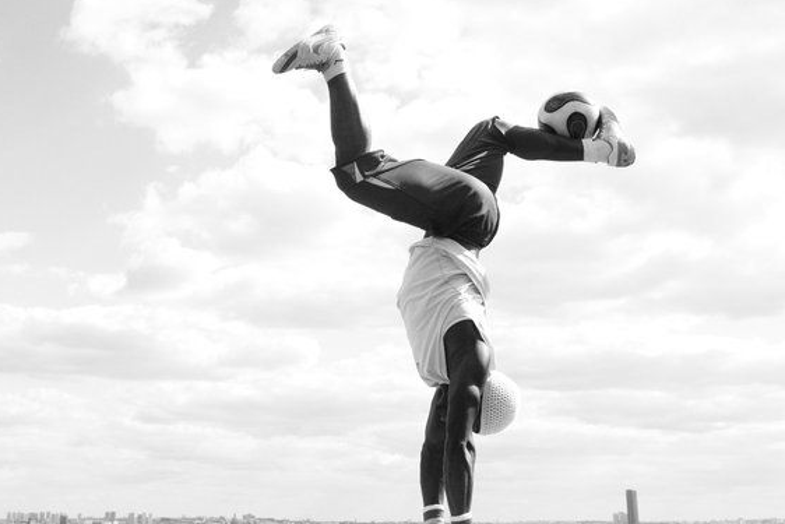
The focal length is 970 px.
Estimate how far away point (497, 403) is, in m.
5.340
